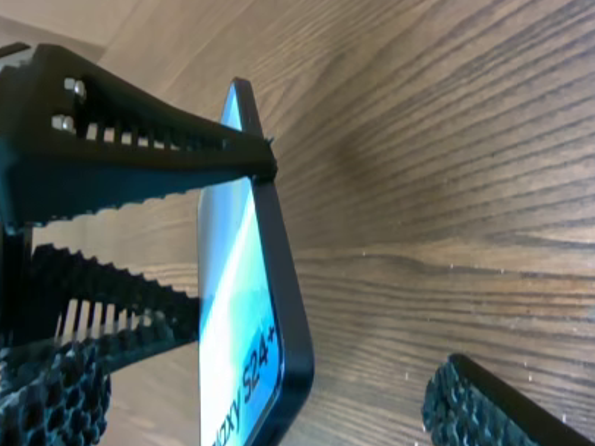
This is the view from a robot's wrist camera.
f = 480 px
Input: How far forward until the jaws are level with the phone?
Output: 1.9 centimeters
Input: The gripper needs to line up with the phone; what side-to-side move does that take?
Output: left by 0.6 centimeters
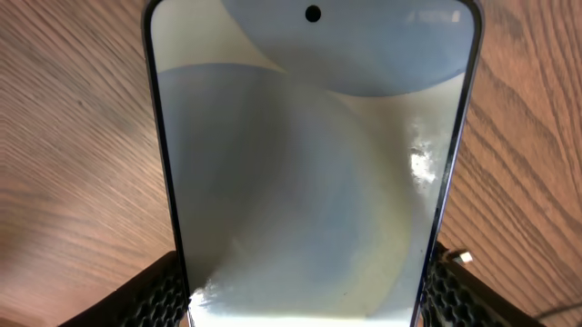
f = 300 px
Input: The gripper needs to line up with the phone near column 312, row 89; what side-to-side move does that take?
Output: right by 0.6 centimeters
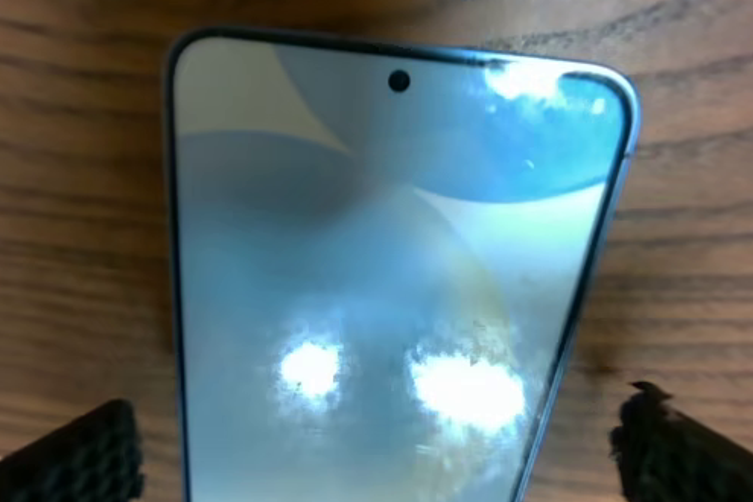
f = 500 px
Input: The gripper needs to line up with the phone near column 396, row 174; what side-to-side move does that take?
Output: right by 0.6 centimeters
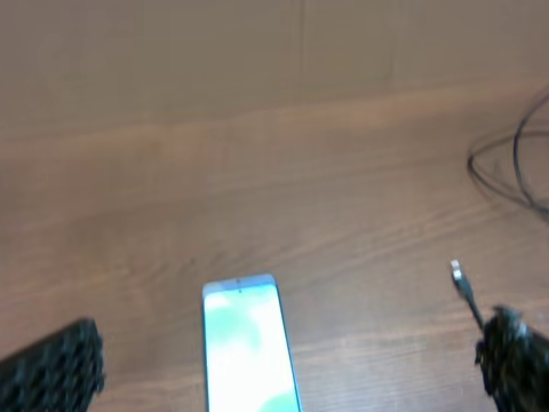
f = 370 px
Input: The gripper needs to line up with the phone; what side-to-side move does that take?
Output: left by 2.6 centimeters
